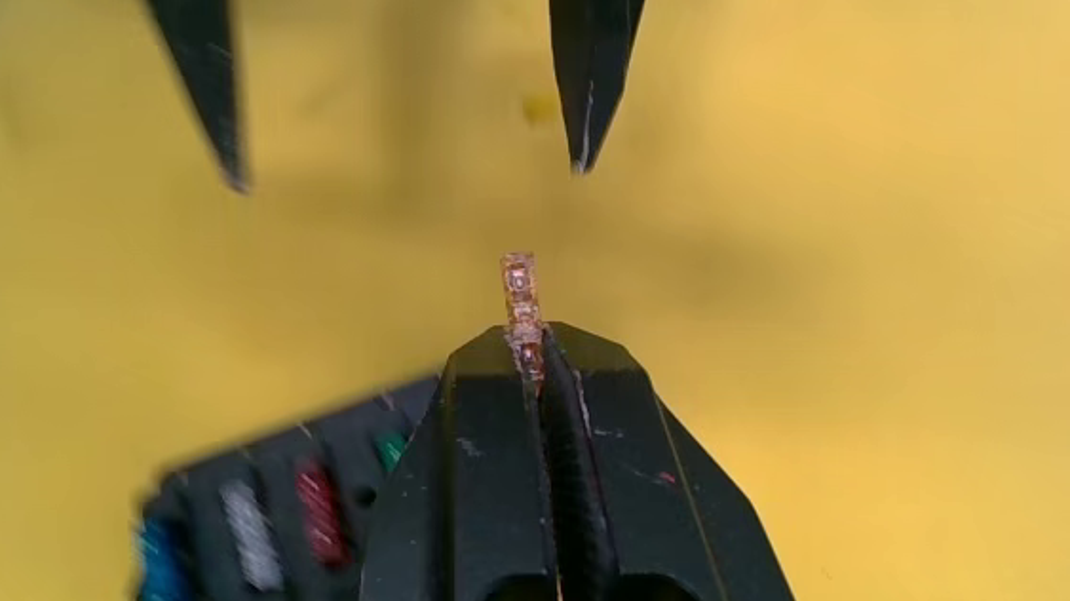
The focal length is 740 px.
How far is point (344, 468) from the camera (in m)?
0.147
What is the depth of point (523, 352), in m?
0.088
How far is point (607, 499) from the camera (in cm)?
6.4
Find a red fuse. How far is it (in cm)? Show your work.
Pixel: (324, 527)
Edges: (308, 462), (333, 567)
Apparent size = √((333 − 308)² + (567 − 462)²) = 108 px
True size ≈ 2.0 cm
Distance from the camera = focal length × true size / apparent size = 740 × 2.0 / 108 = 13.7 cm
